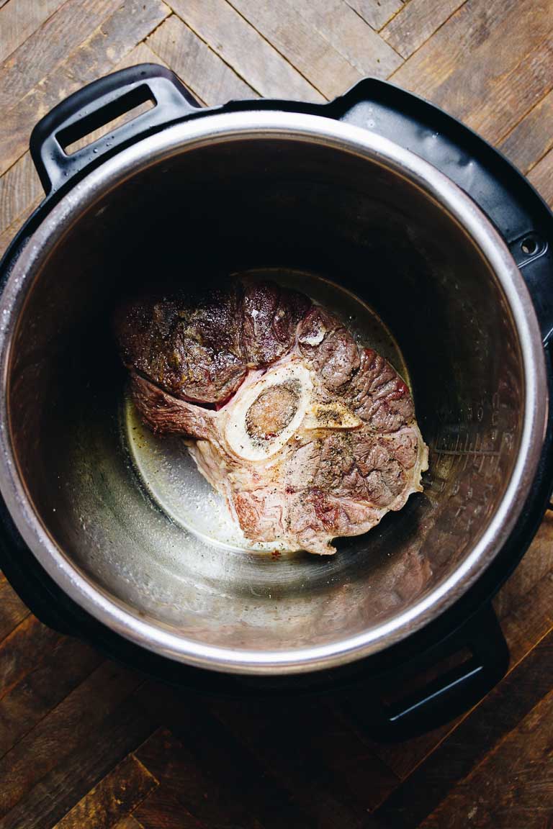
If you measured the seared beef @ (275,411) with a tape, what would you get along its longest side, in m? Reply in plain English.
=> The span of the seared beef @ (275,411) along its longest direction is 0.199 m.
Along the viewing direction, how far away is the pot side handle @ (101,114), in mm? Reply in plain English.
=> Measured from the camera, the pot side handle @ (101,114) is 460 mm away.
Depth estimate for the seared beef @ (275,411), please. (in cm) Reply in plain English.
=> The z-distance from the camera to the seared beef @ (275,411) is 54.4 cm.
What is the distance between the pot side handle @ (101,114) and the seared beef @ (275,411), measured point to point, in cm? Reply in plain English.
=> From the pot side handle @ (101,114) to the seared beef @ (275,411) it is 19.0 cm.
